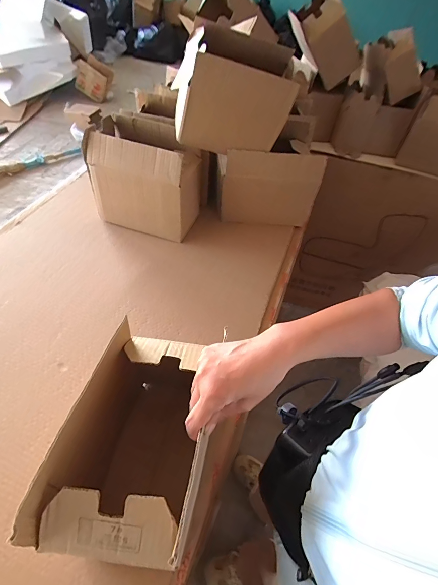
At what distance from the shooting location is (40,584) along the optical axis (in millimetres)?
373

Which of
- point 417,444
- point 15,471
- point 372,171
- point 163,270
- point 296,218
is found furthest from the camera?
point 372,171

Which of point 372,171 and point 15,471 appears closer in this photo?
point 15,471

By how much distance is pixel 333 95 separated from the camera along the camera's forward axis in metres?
1.138

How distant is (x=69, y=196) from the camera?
0.842m

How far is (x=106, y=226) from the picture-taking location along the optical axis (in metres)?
0.800

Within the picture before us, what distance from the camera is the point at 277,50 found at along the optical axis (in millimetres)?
589

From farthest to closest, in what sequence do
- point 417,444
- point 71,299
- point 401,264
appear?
1. point 401,264
2. point 71,299
3. point 417,444

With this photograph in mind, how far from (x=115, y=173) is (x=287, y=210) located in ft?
1.432

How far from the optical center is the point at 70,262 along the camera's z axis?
0.715m

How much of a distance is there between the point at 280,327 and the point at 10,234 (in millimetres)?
732

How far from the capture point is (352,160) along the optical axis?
1.178 meters

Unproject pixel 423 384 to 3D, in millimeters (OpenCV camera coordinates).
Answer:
(174, 78, 265)

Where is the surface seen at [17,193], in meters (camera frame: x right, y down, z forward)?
(-1.422, -0.699, 2.205)

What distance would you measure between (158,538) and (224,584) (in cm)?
93.4

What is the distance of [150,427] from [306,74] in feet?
4.239

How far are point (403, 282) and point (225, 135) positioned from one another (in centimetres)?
93.9

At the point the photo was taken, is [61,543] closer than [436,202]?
Yes

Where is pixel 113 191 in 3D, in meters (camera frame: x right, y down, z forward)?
(-0.249, -0.237, 0.734)

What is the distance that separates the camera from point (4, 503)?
0.428m

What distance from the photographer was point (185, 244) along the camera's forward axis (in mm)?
787

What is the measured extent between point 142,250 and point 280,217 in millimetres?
378

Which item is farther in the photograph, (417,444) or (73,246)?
(73,246)
